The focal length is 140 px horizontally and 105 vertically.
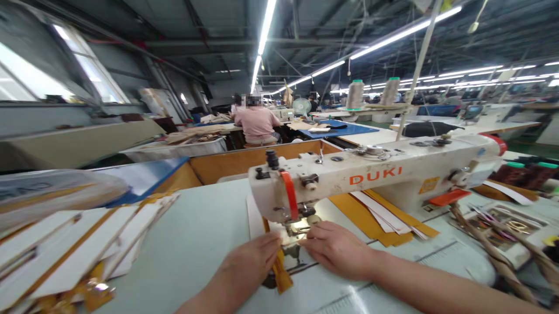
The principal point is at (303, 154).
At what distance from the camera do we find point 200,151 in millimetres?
1252

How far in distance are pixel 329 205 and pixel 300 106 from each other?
228.0cm

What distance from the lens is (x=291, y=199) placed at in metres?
0.17

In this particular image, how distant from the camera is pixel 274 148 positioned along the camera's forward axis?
1.02 metres

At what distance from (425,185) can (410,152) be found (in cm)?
11.6

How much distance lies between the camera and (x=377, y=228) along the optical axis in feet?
0.98

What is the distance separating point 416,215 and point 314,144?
835 millimetres

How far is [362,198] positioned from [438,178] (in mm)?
175

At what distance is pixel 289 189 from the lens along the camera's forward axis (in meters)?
0.16

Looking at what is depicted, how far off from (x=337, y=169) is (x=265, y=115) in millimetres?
1477

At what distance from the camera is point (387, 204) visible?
0.35m

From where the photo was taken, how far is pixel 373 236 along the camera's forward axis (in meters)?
0.29

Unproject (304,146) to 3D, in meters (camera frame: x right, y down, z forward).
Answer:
(0.007, -0.080, 1.073)

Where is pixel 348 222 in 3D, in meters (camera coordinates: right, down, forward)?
(0.103, 0.212, 0.327)

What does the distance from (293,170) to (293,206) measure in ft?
0.23

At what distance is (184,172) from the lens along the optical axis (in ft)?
2.79

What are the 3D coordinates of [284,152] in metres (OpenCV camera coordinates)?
(-0.146, -0.016, 1.041)

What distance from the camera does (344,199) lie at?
15.38 inches
